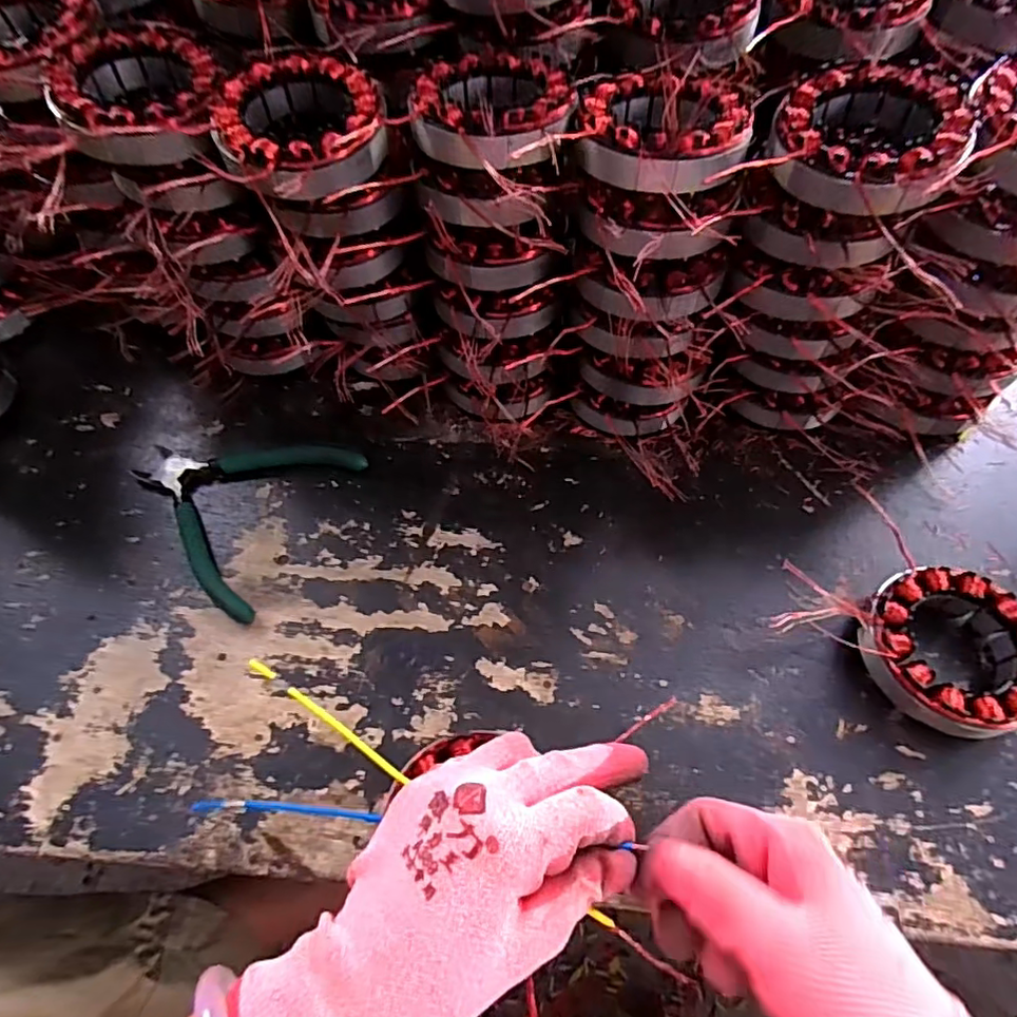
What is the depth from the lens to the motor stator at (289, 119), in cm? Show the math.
Opposite edges: (212, 129), (387, 129)
Physical span across the view ≈ 9.2 cm
Span in the image = 387 - 212 = 175 px
Focal length ≈ 600 px
Distance = focal length * physical span / span in the image = 600 * 9.2 / 175 = 31.5 cm
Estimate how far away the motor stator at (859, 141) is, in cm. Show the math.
Opposite edges: (767, 141), (975, 141)
Physical span across the view ≈ 10.2 cm
Span in the image = 975 - 767 = 208 px
Distance = focal length * physical span / span in the image = 600 * 10.2 / 208 = 29.4 cm
